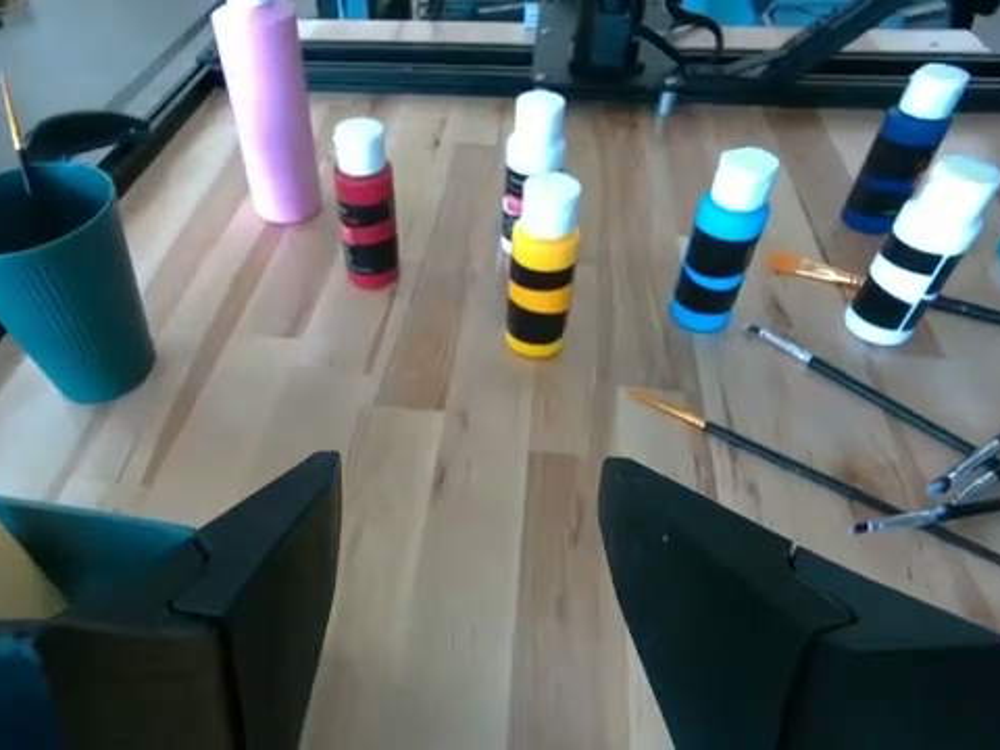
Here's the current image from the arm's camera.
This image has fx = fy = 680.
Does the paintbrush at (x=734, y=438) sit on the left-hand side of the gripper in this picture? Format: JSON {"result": false}
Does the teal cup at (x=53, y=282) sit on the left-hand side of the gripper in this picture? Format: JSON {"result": true}
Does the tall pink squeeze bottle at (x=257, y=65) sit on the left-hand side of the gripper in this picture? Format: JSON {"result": true}
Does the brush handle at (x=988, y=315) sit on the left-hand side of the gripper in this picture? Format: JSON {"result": false}
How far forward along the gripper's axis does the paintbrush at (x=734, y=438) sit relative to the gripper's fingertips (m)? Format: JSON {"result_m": 0.203}
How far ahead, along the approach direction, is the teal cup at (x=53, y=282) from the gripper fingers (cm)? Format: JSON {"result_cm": 20.0}
